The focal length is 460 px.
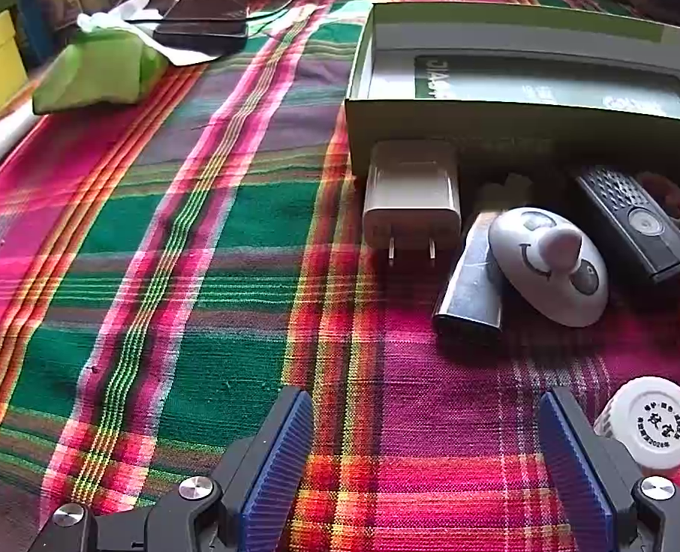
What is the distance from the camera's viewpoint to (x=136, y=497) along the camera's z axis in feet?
0.38

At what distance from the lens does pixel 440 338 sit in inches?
5.40

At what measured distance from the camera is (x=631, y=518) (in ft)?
0.19

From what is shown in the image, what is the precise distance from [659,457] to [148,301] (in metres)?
0.17

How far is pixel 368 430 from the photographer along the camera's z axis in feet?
0.40

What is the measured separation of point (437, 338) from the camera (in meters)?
0.14

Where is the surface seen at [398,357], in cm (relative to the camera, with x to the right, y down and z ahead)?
(1.7, 2.4, 13.5)

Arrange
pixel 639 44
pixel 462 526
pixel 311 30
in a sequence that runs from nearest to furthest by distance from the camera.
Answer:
pixel 462 526 → pixel 639 44 → pixel 311 30

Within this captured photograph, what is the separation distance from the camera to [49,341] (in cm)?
16.0

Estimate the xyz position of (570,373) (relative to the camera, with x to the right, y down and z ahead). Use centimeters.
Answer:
(6.6, 2.9, 12.0)

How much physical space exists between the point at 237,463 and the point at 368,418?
48 mm

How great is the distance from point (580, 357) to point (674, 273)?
4.1cm

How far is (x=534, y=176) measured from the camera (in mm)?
166

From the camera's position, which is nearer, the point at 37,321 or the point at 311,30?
the point at 37,321

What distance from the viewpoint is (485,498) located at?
10.4 centimetres

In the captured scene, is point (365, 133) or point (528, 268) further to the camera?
point (365, 133)

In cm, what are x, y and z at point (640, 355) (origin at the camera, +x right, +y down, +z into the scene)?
(9.2, 2.5, 11.9)

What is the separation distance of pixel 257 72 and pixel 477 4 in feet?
0.50

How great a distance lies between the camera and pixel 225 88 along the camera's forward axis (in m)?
0.28

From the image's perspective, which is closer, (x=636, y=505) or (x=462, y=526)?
(x=636, y=505)

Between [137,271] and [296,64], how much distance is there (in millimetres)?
178

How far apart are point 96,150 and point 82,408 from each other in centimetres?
17.9

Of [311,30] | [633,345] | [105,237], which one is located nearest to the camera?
[633,345]
